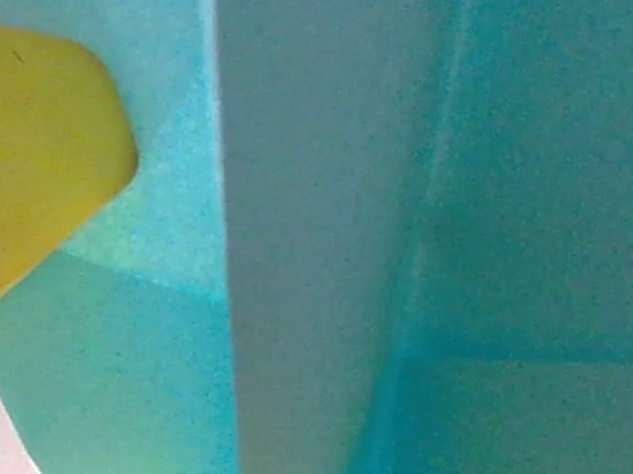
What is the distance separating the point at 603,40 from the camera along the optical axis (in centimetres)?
8.6

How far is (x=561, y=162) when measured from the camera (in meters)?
0.090

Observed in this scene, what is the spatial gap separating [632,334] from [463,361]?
2.1 cm

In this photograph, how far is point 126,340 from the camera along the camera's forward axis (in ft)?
0.411

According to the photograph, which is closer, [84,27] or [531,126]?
[531,126]

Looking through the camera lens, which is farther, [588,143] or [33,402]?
[33,402]

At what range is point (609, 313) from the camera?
90mm

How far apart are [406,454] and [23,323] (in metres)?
0.077

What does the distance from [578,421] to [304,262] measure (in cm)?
4.3

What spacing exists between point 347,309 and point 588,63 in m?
0.039

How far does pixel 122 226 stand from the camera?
126mm

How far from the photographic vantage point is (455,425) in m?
0.100

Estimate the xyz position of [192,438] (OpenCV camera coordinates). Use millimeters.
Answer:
(-20, 33, 119)

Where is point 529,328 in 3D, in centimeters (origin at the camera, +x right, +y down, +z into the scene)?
(2.7, 1.2, 9.4)

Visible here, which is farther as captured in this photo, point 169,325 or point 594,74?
point 169,325

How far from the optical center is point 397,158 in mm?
88

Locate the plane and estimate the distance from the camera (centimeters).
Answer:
[601,171], 8.8 centimeters

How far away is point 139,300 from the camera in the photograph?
12.3 cm
